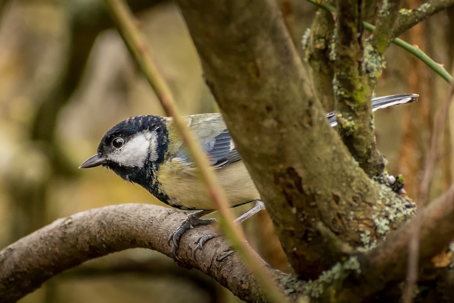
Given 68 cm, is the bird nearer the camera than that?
yes
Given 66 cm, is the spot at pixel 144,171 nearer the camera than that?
yes
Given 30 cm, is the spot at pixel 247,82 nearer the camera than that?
yes
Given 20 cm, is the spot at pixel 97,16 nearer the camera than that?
no
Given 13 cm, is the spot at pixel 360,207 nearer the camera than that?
no
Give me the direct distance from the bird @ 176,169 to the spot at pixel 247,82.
10.8 cm
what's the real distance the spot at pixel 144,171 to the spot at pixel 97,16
13.1 cm
